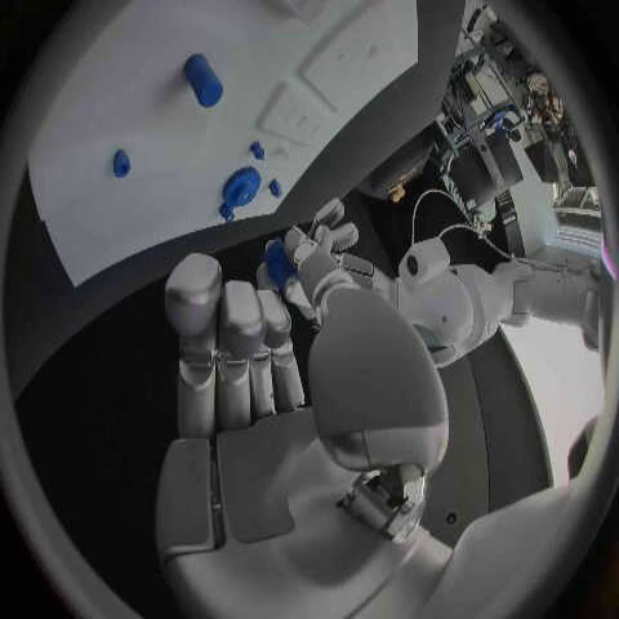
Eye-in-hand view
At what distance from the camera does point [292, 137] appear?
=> approximately 18.9 cm
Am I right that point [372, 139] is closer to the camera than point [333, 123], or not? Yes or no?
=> no
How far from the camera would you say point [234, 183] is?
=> approximately 19.5 cm
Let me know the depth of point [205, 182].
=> approximately 16.9 cm
